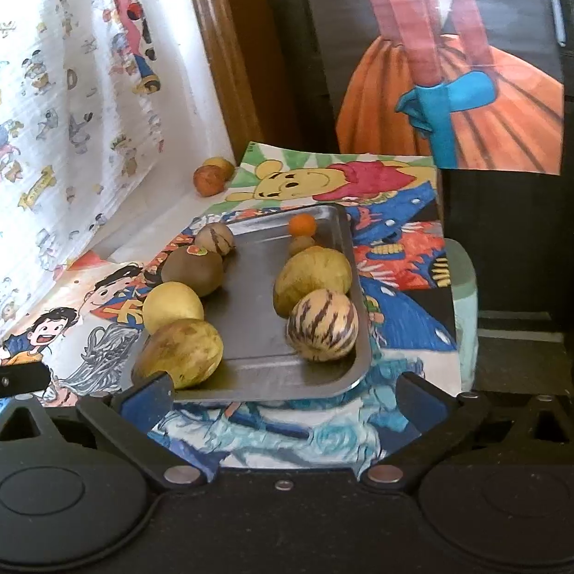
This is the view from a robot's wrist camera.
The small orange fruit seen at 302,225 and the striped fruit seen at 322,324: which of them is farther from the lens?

small orange fruit

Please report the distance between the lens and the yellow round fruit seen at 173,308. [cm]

28

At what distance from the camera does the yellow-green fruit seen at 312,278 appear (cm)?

26

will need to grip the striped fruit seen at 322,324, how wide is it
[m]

0.05

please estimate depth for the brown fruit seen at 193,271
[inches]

13

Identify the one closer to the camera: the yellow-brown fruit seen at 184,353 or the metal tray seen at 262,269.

yellow-brown fruit

